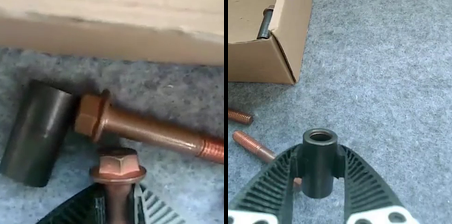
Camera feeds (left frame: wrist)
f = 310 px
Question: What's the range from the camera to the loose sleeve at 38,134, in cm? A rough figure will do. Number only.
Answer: 10

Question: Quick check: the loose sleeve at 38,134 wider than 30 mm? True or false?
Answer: false

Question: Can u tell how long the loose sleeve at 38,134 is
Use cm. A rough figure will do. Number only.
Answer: 3

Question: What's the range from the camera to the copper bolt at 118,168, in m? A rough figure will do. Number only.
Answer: 0.10

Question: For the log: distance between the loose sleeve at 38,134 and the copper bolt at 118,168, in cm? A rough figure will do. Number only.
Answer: 3

